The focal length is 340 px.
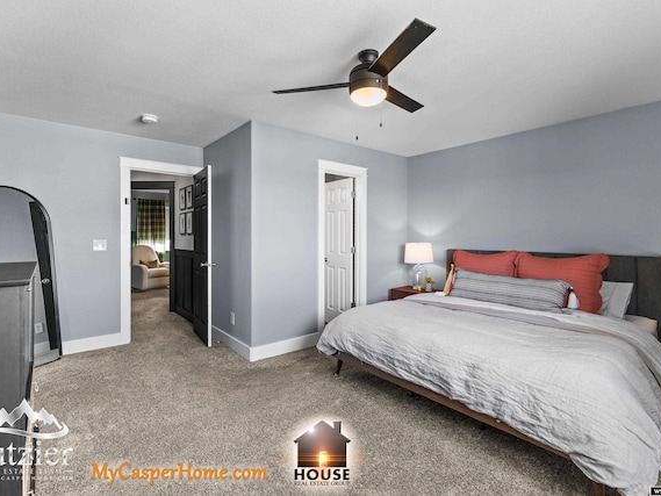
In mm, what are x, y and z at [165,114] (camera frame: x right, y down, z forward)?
(-1592, -1288, 3264)

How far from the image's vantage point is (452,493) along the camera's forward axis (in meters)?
1.71

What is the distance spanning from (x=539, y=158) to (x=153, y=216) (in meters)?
8.77

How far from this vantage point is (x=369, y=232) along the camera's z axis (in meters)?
4.61

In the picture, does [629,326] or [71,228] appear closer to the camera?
[629,326]

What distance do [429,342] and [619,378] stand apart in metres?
0.97

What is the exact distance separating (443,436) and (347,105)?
268cm

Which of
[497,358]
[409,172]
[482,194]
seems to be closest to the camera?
[497,358]

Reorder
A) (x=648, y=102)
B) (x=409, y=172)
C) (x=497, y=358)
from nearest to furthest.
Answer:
(x=497, y=358) → (x=648, y=102) → (x=409, y=172)

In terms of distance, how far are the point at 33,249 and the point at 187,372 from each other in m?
2.00

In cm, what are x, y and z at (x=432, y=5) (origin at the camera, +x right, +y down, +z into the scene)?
(52, -125, 178)

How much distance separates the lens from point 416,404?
2.58 meters

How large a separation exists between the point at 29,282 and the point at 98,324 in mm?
3364

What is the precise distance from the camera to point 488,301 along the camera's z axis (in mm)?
3219

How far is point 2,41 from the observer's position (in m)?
2.02

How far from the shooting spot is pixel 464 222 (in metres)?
4.46

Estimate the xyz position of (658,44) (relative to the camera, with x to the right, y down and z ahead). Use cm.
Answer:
(200, -124, 215)

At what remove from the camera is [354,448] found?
205 centimetres

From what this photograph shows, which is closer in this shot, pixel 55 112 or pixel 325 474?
pixel 325 474

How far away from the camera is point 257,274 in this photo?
3534 millimetres

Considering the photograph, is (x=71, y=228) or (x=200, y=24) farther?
(x=71, y=228)

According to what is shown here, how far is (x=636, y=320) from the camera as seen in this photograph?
2.90 meters

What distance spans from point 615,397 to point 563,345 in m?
0.44
